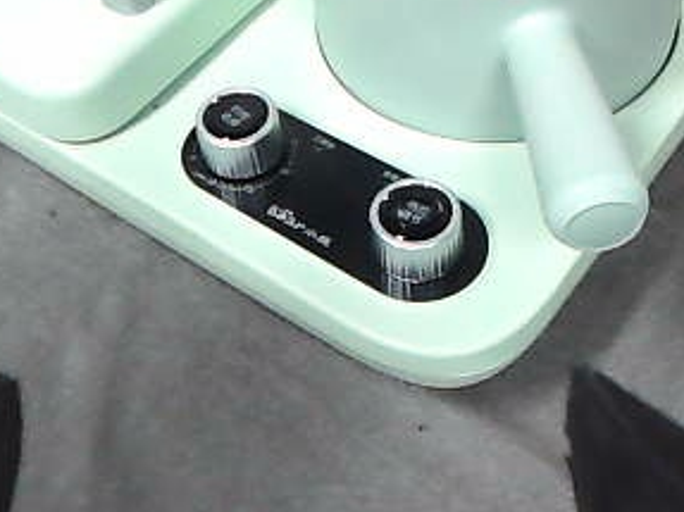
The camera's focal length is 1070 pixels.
**Which sits in front relative to the camera, point (x=41, y=258) or point (x=439, y=94)?**
point (x=439, y=94)

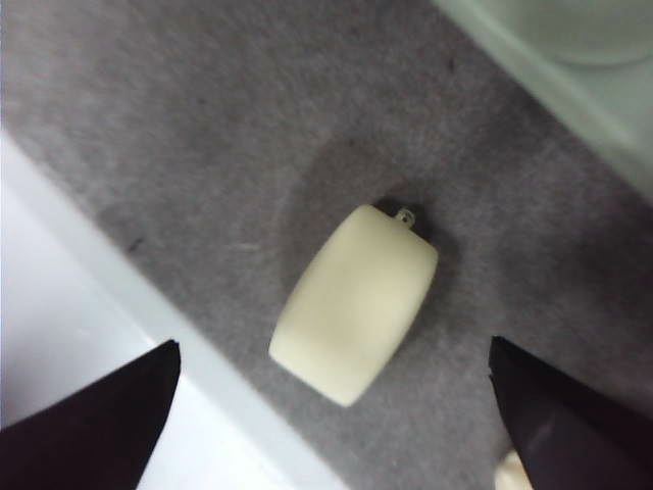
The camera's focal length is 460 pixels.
**Which sits in front relative to the camera, the smooth bun near (x=356, y=302) or point (x=30, y=370)?**
smooth bun near (x=356, y=302)

